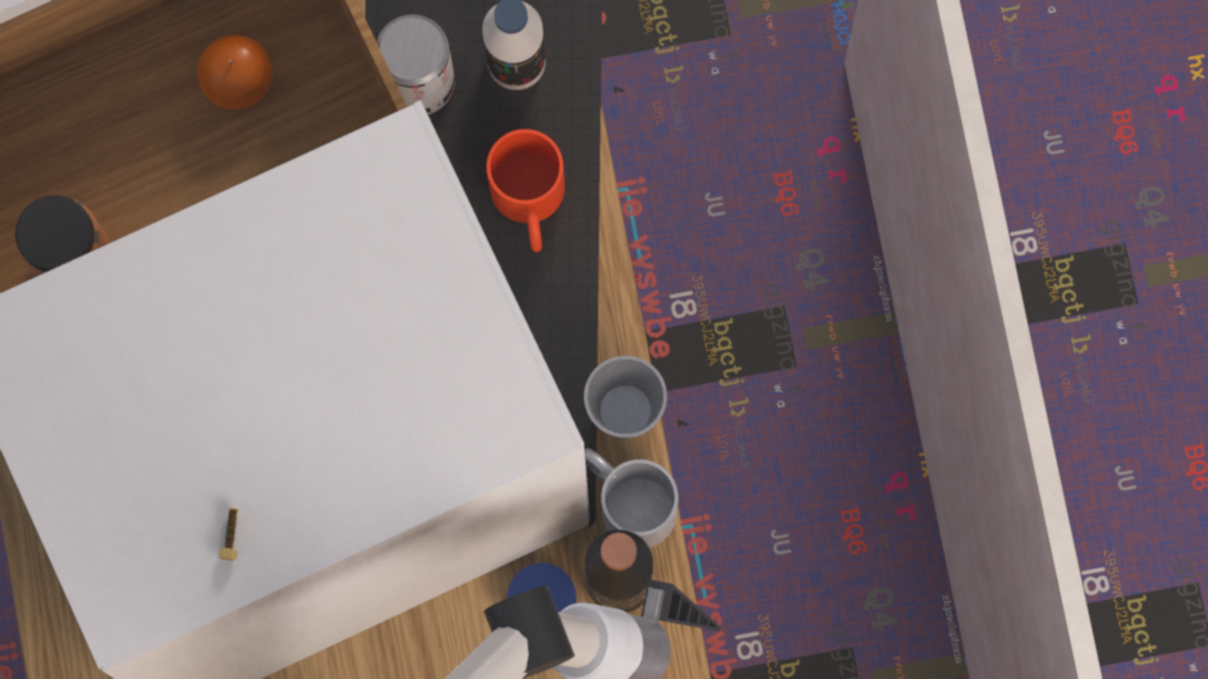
### Given 1 metre, is the bottle at (618,570) nearer the camera than that?
no

### please estimate depth for the spot at pixel (84,282)
around 2.88 metres

### The bolt at (229,537) nearer to the lens than the cup at (625,396)?
yes

### What is the distance between the cup at (625,396) and the bolt at (229,537), measured point to point?
around 0.60 metres

